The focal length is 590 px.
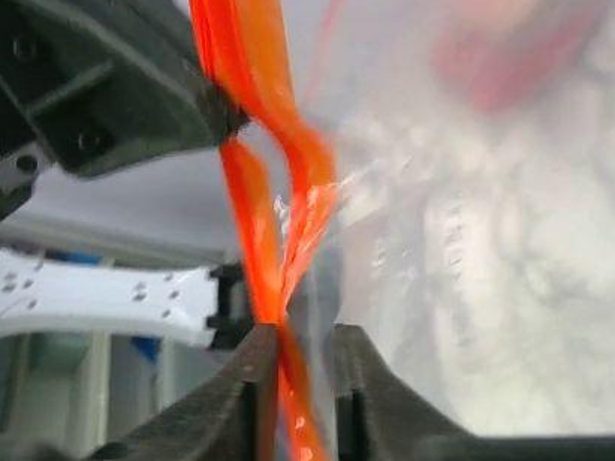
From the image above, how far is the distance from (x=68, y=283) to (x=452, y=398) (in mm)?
338

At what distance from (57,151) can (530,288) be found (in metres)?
0.349

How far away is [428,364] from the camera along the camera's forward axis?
0.498m

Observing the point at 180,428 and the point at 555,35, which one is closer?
the point at 180,428

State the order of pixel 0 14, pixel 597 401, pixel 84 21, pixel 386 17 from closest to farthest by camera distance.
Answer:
pixel 84 21 < pixel 0 14 < pixel 597 401 < pixel 386 17

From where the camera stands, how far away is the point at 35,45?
0.172 meters

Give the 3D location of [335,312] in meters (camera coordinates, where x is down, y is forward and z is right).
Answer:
(0.088, 0.628, 0.031)

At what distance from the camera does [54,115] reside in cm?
17.7

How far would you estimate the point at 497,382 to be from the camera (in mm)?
430

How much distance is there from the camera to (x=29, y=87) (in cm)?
17.3

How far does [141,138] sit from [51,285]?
39.1cm

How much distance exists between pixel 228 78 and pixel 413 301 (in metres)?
0.431

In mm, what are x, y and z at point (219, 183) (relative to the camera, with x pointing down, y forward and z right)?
(-65, 841, -123)

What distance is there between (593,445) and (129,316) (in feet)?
1.685

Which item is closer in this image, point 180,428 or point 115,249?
point 180,428

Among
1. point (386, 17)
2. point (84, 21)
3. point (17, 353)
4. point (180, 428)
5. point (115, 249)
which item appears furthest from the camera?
point (17, 353)

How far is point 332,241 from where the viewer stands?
2.237 ft

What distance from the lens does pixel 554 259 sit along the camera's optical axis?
41.3cm

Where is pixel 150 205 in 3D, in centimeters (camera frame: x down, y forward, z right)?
(-3.4, 85.4, -22.3)

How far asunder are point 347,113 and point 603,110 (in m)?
0.355

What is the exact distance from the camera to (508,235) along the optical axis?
1.498 ft

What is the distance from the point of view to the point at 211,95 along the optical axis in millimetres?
128

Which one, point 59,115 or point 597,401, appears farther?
point 597,401
